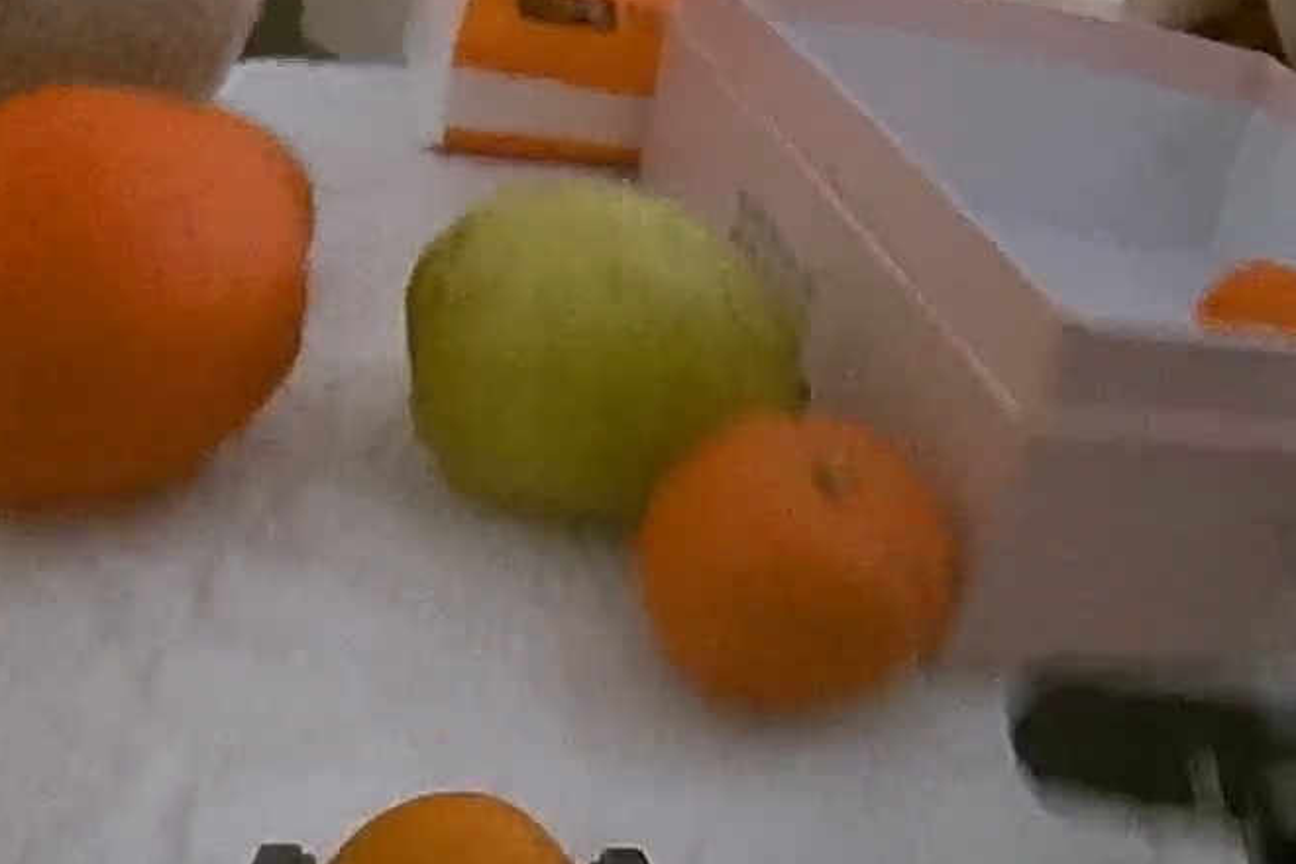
### If someone named the wrong side of the small orange fruit at pixel (800, 560) for the large orange at pixel (57, 285) from the camera's view, which side would a correction say: right or left?
Options: right | left
left

### If the wrist camera rolled 180 degrees about its lens axis, on which side of the small orange fruit at pixel (800, 560) would the large orange at pixel (57, 285) appear, right or left?
Options: right | left
right

